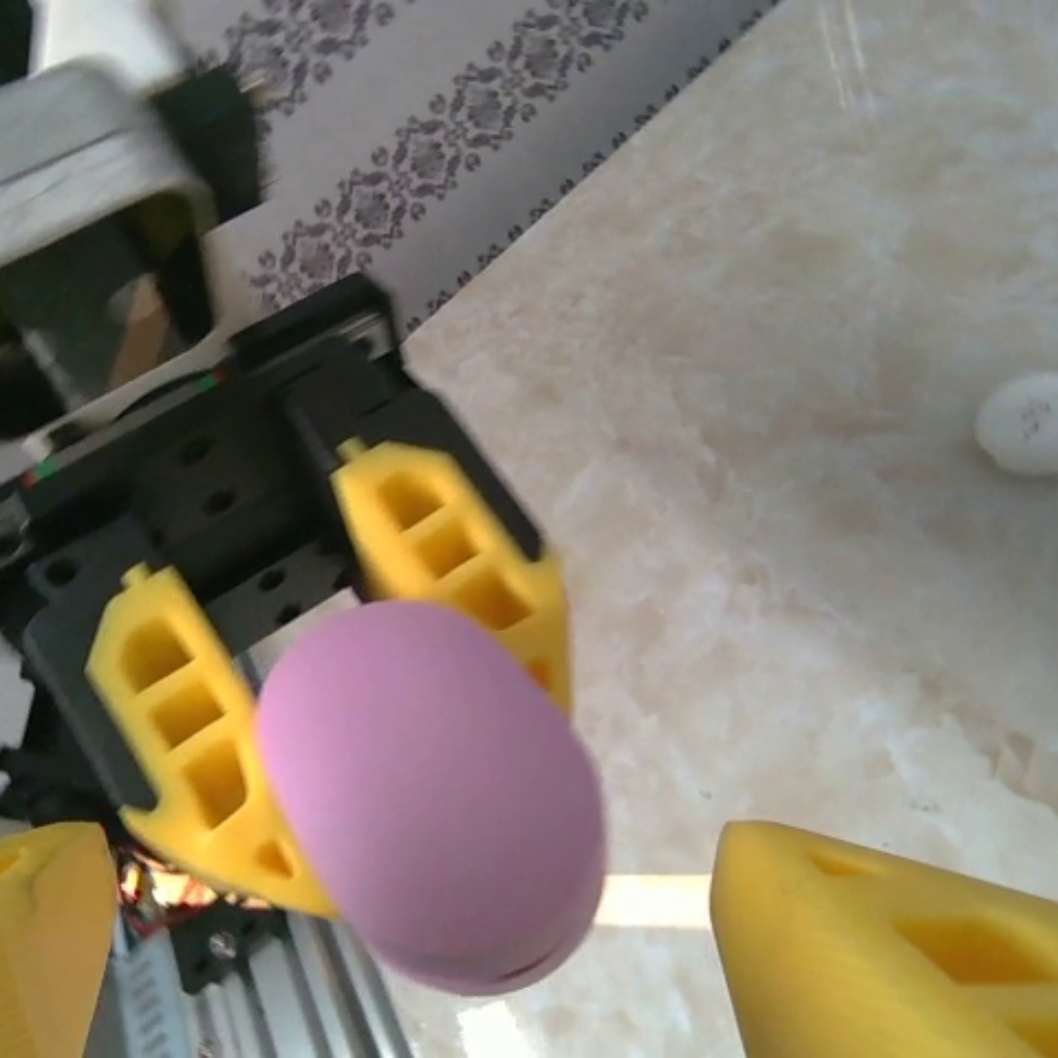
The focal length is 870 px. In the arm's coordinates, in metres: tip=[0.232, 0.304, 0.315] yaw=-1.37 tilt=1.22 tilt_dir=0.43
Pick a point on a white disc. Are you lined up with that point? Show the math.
White disc: pixel (1048, 424)
Spot straight below the gripper: (499, 913)
Gap right in the picture: about 0.151 m
Gap up in the picture: about 0.238 m
Picture right, in the arm's axes = (cos(yaw), sin(yaw)) = (cos(-1.37), sin(-1.37)) = (0.199, -0.980)
Picture up, in the arm's axes = (-sin(yaw), cos(yaw)) = (0.980, 0.199)
Move = gap right * picture right + gap up * picture up = 0.151 * (0.199, -0.980) + 0.238 * (0.980, 0.199) = (0.263, -0.101) m
Target = tip + move = (0.232, 0.304) + (0.263, -0.101) = (0.495, 0.203) m
Length of the move = sqrt(0.263^2 + (-0.101)^2) = 0.282 m
Lined up (within 0.02 m)? 0.282 >= 0.02, so no
